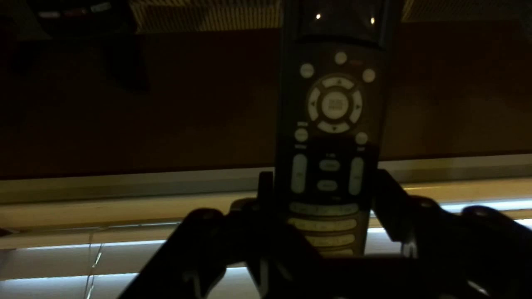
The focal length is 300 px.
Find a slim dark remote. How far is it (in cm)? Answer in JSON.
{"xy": [337, 33], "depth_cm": 12.3}
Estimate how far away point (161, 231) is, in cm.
44.5
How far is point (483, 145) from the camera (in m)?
0.470
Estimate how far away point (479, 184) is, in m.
0.443
